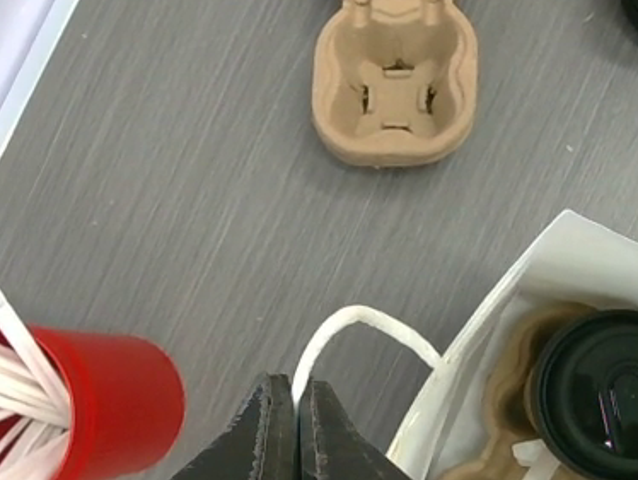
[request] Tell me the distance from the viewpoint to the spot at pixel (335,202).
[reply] roughly 50.2 cm
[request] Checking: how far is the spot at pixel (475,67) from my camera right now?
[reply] roughly 43.5 cm
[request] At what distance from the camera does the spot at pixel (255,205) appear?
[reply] roughly 51.4 cm
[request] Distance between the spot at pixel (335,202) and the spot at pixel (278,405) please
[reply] roughly 39.0 cm
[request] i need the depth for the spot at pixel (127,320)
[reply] roughly 51.6 cm
